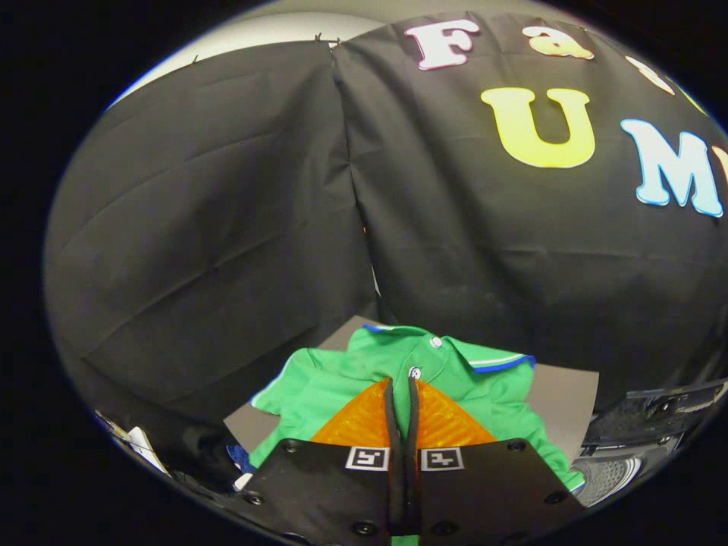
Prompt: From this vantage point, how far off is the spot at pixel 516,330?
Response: ~70.8 cm

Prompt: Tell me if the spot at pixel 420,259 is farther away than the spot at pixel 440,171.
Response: yes

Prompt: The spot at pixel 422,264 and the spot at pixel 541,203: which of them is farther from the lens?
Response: the spot at pixel 422,264

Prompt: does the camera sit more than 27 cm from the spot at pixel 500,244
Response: yes

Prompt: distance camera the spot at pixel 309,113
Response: ~62.9 cm

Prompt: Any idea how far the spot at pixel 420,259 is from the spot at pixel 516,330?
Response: ~44.7 cm

